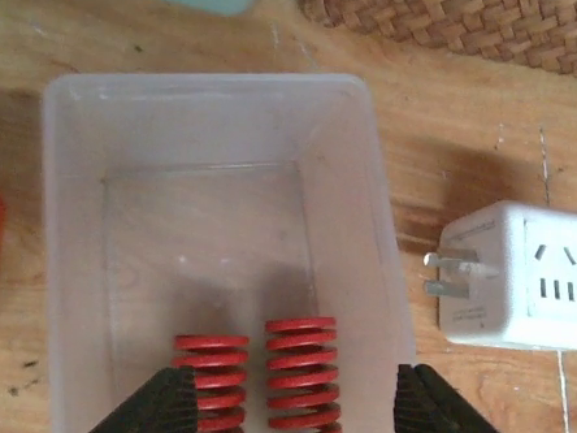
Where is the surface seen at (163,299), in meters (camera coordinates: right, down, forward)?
(-0.053, 0.035, 0.217)

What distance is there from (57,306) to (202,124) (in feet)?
0.28

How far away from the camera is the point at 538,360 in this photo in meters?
0.25

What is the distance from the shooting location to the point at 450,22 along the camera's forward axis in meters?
0.25

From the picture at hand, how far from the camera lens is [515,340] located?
0.635 ft

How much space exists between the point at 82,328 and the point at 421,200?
16.9 cm

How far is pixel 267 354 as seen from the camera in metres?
0.22

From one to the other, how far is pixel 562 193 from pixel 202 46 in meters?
0.21

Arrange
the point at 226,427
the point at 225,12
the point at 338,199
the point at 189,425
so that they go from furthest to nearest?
the point at 225,12 > the point at 338,199 > the point at 226,427 > the point at 189,425

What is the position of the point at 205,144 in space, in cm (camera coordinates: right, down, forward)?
(-3.4, -3.0, 21.1)

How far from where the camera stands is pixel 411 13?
24.7 cm

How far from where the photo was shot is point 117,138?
0.19m

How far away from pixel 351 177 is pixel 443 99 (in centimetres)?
11.6

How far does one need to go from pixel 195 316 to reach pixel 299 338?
0.05 meters

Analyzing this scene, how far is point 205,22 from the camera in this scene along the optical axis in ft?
0.83

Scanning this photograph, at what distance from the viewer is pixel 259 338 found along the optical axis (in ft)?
0.73

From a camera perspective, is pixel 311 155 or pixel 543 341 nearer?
pixel 543 341

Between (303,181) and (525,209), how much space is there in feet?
0.32

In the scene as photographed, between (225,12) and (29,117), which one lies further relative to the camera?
(225,12)

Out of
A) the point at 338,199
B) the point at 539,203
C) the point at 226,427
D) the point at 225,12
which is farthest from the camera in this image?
the point at 539,203

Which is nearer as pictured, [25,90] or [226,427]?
[226,427]

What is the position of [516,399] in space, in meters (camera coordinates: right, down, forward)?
(0.110, 0.088, 0.243)

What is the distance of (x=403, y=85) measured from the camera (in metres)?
0.27
